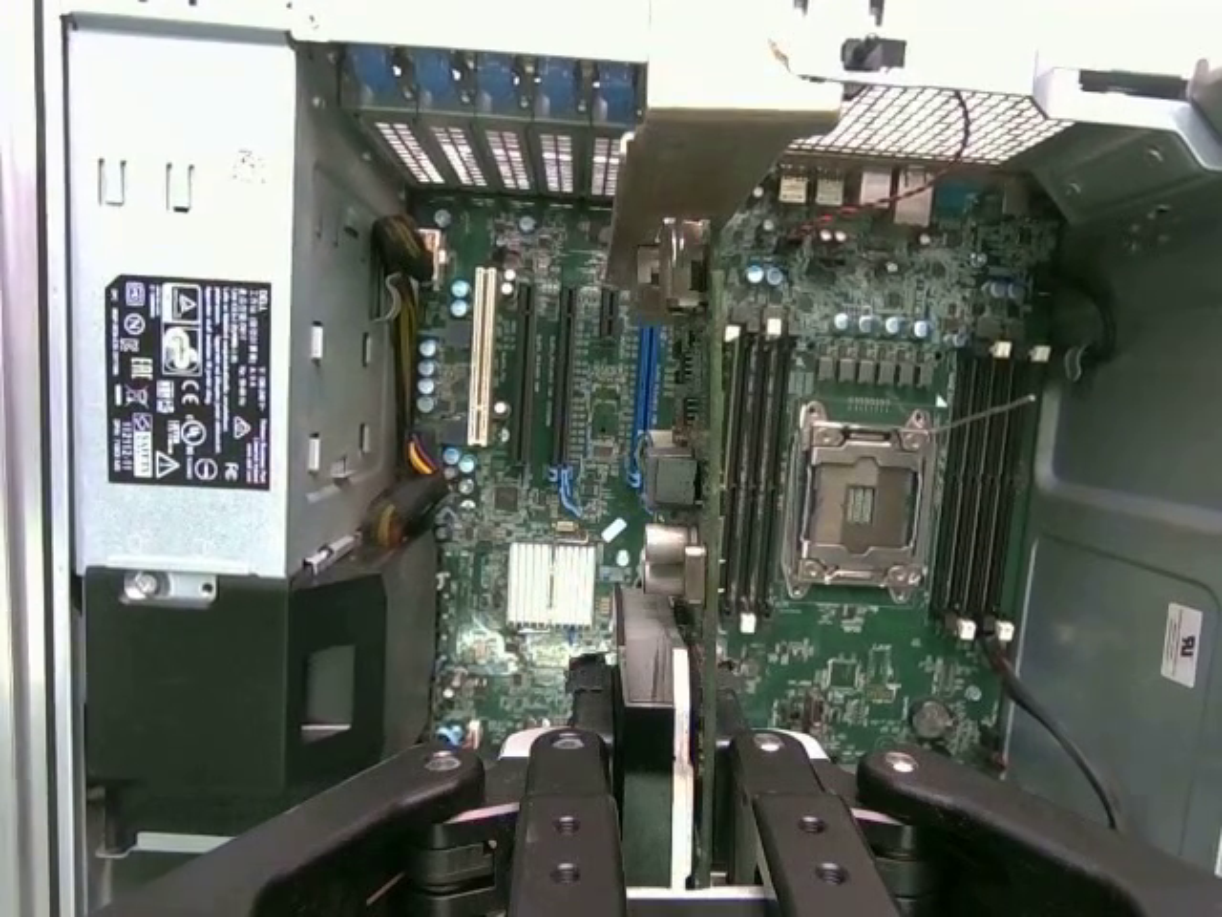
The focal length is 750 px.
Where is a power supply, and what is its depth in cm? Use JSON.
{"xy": [191, 381], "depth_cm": 23.1}
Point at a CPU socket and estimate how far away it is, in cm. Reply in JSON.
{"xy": [862, 499], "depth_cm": 38.8}
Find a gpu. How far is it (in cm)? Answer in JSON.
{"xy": [650, 700], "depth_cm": 12.0}
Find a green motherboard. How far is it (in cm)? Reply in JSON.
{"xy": [571, 480], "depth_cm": 38.3}
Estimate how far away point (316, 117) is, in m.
0.242
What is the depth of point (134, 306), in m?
0.228
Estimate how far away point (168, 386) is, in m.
0.231
